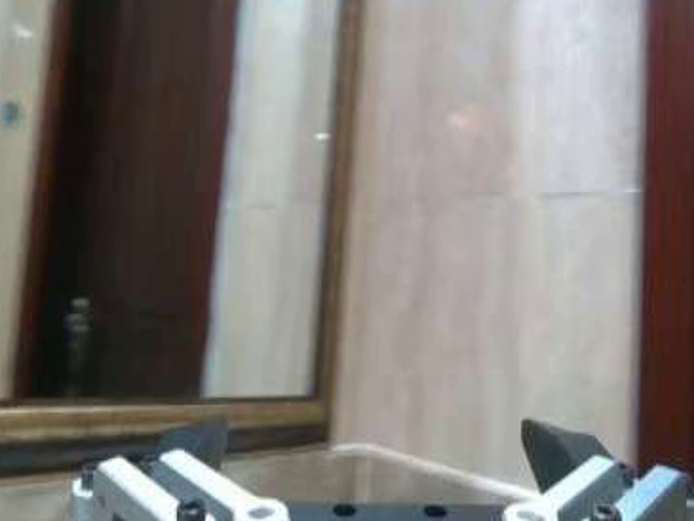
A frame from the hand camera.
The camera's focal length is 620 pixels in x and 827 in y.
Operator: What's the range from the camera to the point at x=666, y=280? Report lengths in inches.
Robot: It's roughly 27.0 in from the lens.
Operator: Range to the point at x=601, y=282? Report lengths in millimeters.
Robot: The depth is 751 mm.
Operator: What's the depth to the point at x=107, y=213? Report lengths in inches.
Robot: That's 62.2 in.
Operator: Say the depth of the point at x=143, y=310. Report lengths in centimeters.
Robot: Estimated at 143.9 cm.
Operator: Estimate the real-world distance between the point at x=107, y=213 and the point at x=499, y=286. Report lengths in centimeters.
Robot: About 111.6 cm, straight-line.
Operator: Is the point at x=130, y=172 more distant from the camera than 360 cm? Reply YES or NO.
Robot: NO.
